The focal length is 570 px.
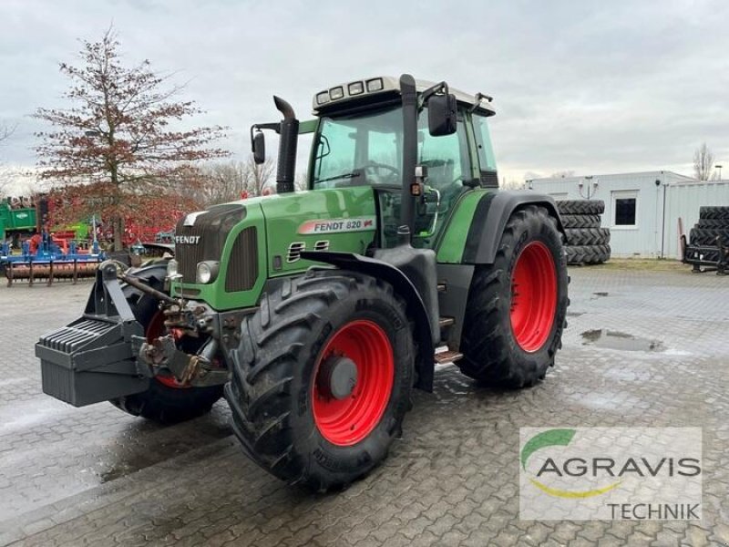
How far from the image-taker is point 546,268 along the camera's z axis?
554cm

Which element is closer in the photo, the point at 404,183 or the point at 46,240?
the point at 404,183

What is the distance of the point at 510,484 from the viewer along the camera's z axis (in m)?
3.36

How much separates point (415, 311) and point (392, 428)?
2.54 feet

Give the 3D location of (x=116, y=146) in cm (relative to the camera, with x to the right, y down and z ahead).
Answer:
(-695, -356, 1597)

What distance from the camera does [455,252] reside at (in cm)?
459

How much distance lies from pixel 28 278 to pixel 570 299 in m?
13.8

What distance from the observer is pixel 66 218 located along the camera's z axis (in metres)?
16.2

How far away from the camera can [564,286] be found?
5516mm

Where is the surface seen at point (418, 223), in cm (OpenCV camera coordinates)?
(43, -40, 457)

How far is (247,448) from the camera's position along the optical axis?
9.78 feet

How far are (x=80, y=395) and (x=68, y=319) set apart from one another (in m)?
7.37

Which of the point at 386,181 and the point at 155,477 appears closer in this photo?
the point at 155,477

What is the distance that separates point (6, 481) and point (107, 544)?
4.19ft

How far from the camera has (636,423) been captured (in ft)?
14.0

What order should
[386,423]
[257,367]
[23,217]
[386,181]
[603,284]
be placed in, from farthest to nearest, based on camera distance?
[23,217] → [603,284] → [386,181] → [386,423] → [257,367]

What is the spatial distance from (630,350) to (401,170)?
393 cm

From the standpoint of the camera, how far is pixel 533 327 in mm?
5484

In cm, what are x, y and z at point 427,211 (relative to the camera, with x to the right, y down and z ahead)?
(52, -51, 468)

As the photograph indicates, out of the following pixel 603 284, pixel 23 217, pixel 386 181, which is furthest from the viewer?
pixel 23 217

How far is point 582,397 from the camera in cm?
488

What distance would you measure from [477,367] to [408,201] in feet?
5.09

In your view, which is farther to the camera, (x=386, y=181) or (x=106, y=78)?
(x=106, y=78)
